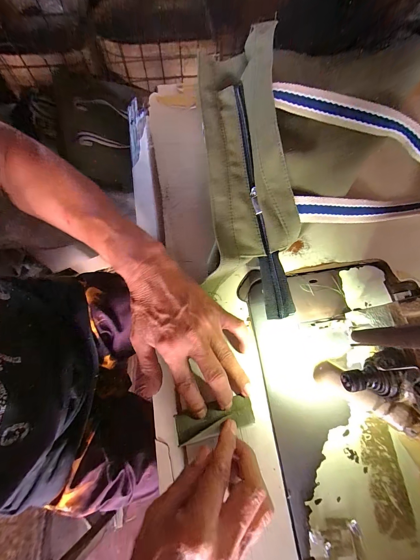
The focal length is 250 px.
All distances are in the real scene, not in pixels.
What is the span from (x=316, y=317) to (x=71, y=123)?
0.979 metres

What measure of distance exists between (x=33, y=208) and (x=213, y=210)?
204mm

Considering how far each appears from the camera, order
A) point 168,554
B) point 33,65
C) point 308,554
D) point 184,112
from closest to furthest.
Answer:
point 168,554, point 308,554, point 184,112, point 33,65

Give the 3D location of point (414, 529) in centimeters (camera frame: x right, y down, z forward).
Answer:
(19.9, 24.3, 24.2)

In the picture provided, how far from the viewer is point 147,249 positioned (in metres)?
0.247

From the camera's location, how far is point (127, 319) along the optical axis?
17.64 inches

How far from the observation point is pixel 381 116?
0.301 m

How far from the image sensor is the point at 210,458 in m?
0.211

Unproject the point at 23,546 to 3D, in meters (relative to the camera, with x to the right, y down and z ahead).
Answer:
(-0.350, 0.500, 0.465)

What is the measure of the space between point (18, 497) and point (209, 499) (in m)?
0.360

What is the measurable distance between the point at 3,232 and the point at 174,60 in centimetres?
73.7

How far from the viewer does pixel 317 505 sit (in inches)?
9.61

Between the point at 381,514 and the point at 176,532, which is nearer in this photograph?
the point at 176,532

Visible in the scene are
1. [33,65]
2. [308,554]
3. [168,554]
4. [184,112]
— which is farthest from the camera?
[33,65]

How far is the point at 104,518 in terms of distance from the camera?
736 millimetres

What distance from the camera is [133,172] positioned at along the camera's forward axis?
354mm

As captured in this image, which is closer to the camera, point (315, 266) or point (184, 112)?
point (315, 266)

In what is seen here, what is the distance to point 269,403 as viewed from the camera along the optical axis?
27.4cm

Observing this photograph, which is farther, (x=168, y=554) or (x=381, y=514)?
(x=381, y=514)

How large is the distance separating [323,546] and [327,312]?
0.729ft

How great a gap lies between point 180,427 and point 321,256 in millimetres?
251

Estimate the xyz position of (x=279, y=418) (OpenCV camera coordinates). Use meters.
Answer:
(0.076, 0.151, 0.269)

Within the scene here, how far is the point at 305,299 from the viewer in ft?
0.965
